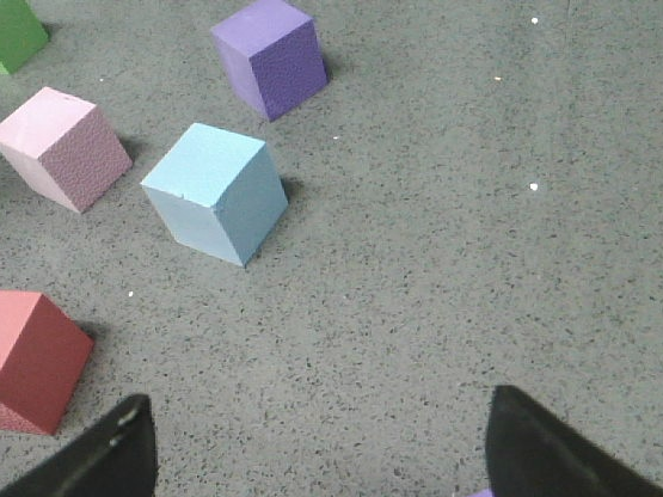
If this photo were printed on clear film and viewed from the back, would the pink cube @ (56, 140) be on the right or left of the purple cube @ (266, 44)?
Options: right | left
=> right
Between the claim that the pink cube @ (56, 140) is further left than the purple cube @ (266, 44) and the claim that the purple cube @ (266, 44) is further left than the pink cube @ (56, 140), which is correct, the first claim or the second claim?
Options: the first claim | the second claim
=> the first claim
